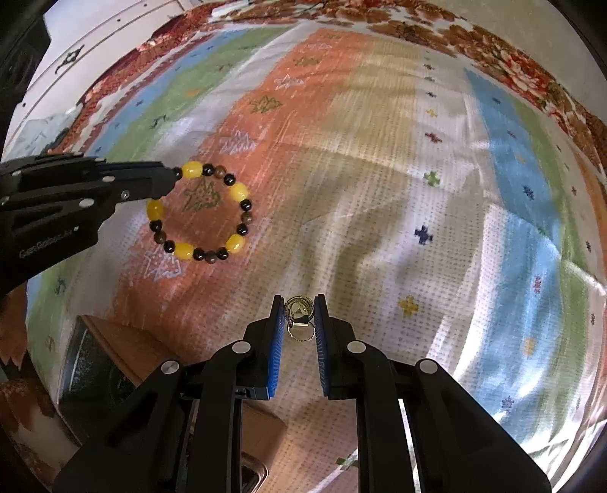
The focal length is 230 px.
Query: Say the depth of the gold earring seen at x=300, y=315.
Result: 4.7 inches.
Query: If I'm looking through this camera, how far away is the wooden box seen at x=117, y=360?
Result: 3.4 inches.
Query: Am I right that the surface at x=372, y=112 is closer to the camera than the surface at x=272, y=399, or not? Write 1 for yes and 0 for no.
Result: 0
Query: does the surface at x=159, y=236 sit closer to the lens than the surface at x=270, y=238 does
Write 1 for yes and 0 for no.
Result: 1
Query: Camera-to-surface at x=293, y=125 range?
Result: 8.5 inches.
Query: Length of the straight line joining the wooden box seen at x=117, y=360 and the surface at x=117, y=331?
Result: 1.6 inches.
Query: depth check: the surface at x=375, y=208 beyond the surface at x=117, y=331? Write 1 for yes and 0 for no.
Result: 1
